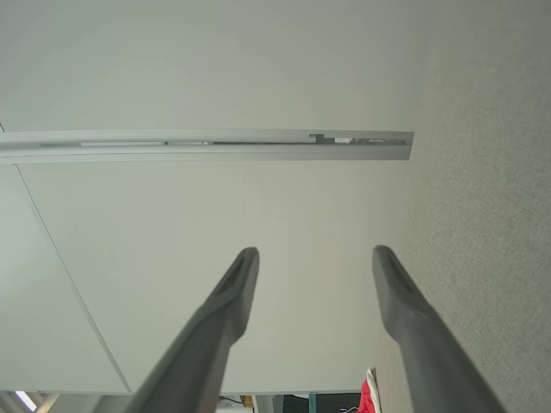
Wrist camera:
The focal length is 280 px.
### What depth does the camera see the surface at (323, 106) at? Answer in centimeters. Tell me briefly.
About 64 cm.

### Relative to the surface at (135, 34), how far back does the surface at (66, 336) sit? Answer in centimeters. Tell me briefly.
Just about 31 cm.

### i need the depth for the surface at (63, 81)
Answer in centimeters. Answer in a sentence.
It's roughly 66 cm from the lens.

